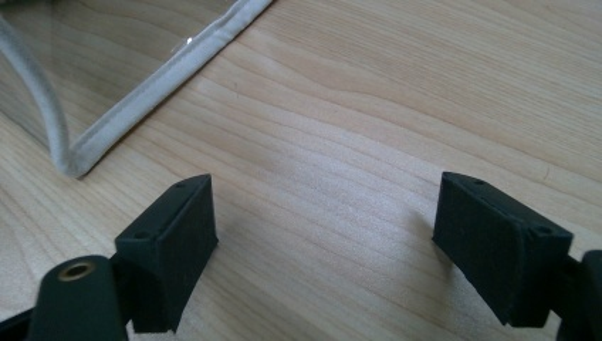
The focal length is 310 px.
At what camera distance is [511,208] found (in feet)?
0.227

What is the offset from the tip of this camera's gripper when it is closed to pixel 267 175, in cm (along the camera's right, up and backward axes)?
(-2.2, 0.5, -0.7)

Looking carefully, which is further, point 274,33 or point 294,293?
point 274,33

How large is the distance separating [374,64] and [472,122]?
0.052 metres

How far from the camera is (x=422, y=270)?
102 millimetres

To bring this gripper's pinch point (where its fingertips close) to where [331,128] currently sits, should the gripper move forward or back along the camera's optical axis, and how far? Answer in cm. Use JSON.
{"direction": "forward", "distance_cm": 1.8}

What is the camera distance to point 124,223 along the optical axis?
110 mm

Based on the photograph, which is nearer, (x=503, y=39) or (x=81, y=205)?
(x=81, y=205)

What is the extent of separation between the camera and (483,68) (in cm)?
14.8

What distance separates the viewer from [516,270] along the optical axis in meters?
0.063

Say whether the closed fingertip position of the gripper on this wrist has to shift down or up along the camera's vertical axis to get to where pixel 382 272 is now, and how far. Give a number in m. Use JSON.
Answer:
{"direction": "down", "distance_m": 0.027}

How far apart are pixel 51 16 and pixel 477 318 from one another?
241 mm

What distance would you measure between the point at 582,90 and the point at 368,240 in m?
0.127

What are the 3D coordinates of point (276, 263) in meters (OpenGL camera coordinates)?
(-0.008, -0.031, -0.103)

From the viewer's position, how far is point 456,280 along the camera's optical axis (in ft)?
0.329

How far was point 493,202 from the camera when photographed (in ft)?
0.234

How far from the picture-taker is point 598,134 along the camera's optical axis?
12.9 centimetres

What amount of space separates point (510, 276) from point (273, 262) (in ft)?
0.218

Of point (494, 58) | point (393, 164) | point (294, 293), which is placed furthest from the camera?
point (494, 58)

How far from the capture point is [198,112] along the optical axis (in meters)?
0.135

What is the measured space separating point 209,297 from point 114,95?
0.102m

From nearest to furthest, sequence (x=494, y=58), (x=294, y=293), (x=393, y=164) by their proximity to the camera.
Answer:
(x=294, y=293)
(x=393, y=164)
(x=494, y=58)

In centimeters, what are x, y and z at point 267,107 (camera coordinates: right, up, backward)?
(-1.4, 2.8, -13.6)

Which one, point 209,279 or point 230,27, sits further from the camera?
point 230,27

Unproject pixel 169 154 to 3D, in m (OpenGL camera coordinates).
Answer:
(-0.053, 0.006, -0.125)

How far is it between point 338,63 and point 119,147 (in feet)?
0.344

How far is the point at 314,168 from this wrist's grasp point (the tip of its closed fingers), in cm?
1.2
